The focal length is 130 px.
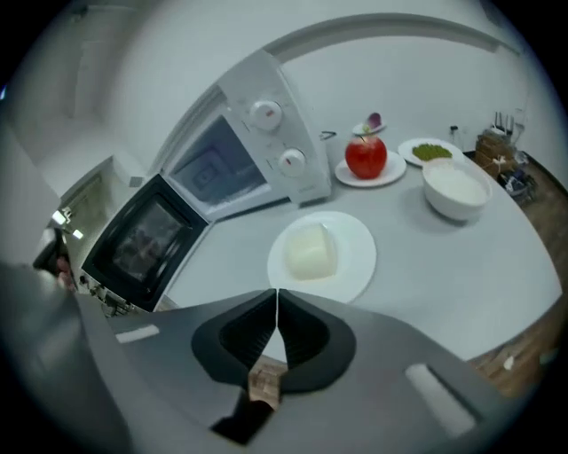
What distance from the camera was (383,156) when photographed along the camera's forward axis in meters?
0.18

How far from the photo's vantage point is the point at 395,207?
0.17 metres

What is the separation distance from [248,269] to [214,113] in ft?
0.94

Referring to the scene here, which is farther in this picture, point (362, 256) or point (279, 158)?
point (279, 158)

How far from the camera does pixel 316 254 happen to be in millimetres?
148

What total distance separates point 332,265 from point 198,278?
30.4 centimetres

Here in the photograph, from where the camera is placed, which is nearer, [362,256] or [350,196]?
[362,256]

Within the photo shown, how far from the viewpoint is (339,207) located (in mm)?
224

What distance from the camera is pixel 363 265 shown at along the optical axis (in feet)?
0.47

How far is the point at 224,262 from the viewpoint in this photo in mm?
276

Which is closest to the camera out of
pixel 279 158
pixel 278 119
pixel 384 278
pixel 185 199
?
pixel 384 278

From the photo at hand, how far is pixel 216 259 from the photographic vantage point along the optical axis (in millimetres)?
298

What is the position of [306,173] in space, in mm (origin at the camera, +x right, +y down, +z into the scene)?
(38, -86, 210)

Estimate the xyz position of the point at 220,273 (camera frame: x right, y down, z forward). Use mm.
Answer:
(-131, 100, 256)

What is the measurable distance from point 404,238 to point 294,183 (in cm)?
18.8

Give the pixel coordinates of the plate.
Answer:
(357, 260)

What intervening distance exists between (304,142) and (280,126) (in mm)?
41

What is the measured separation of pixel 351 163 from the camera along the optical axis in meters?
0.21
